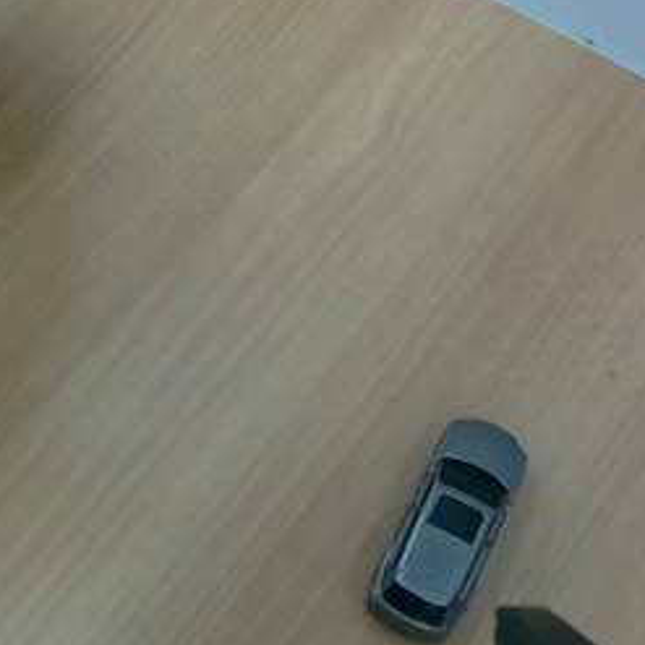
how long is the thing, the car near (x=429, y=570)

Roughly 6.7 cm at its longest.

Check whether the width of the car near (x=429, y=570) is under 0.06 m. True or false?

True.

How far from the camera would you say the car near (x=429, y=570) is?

About 27.2 cm.

